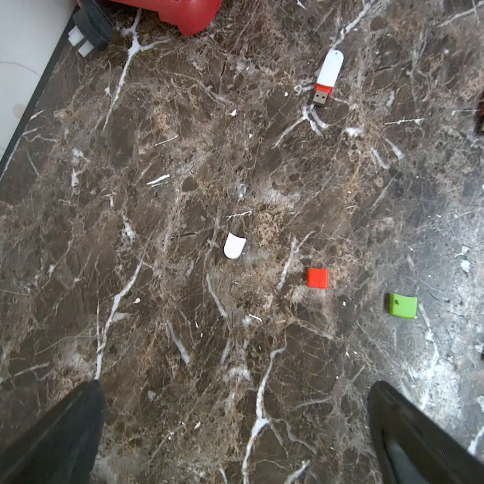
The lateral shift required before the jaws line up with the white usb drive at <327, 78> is nine centimetres to the right.
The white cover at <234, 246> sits seventeen centimetres from the gripper's fingertips.
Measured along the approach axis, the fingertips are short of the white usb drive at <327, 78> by twenty-five centimetres.
